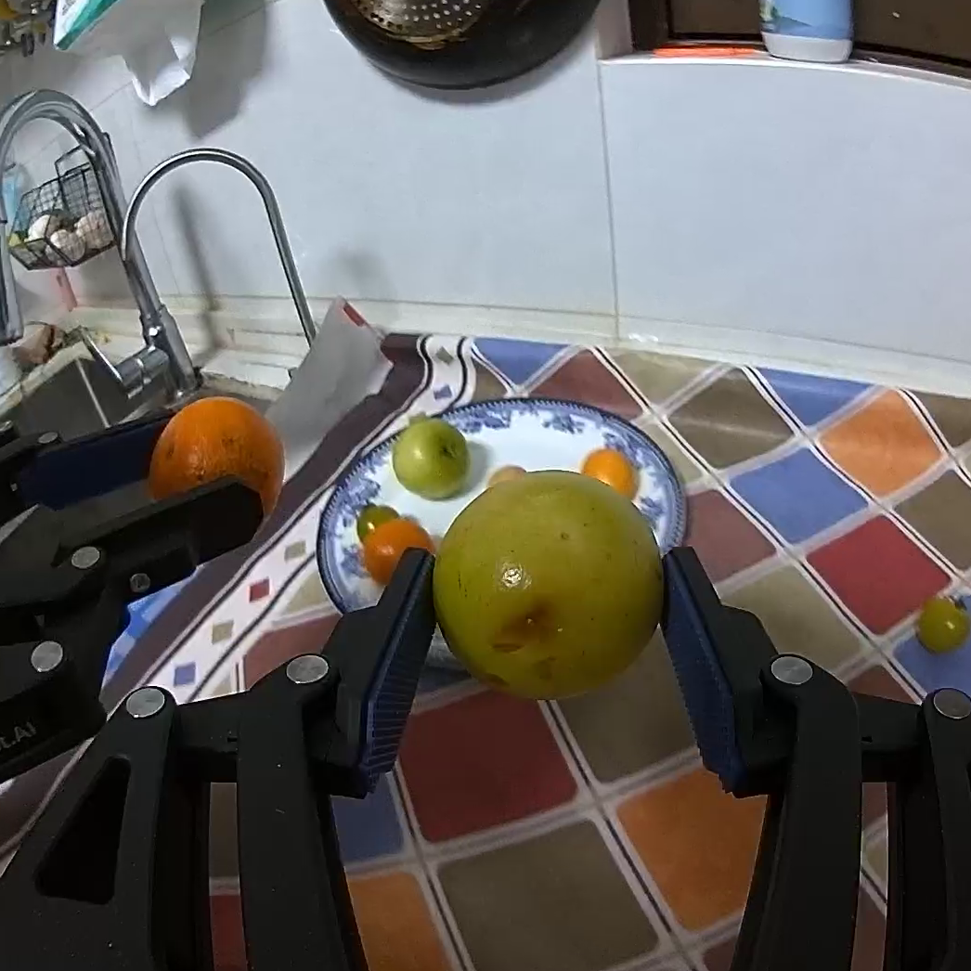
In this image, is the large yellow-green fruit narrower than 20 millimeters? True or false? False.
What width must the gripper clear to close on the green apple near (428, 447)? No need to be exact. Something like 47 millimeters.
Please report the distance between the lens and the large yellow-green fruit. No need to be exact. Maybe 97 millimeters.
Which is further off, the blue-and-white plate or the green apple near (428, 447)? That would be the blue-and-white plate.
